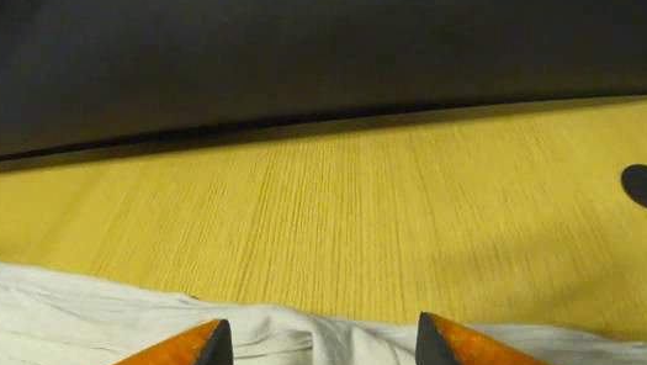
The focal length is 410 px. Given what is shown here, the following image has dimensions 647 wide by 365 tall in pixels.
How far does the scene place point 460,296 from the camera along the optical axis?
0.205 metres

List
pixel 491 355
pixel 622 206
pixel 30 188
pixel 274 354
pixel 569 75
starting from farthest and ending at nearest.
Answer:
1. pixel 30 188
2. pixel 569 75
3. pixel 622 206
4. pixel 274 354
5. pixel 491 355

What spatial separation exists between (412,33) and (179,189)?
0.739 feet

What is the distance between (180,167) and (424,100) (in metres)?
0.217

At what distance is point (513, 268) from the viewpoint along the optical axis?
8.33 inches

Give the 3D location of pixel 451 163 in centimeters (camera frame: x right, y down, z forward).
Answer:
(9.8, -1.6, 28.9)

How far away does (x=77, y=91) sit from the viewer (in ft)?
0.885

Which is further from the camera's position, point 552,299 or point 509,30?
point 509,30

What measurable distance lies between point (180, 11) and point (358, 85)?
0.140 metres

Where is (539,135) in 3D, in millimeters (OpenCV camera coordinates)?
(183, -43, 297)

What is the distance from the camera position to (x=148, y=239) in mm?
269

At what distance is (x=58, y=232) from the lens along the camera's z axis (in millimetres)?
282

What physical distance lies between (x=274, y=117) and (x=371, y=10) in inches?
4.98

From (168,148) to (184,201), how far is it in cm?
8.9

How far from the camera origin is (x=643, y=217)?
0.212 meters

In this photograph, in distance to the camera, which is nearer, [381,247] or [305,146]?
[381,247]

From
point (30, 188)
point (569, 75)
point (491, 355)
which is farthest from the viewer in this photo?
point (30, 188)

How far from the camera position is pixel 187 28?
0.773ft

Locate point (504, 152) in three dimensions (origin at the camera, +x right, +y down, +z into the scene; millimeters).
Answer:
(144, -26, 289)

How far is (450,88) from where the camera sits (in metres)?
0.285

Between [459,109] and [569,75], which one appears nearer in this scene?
[569,75]

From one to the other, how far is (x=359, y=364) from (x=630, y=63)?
0.346 metres

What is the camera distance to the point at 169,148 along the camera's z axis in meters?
0.356
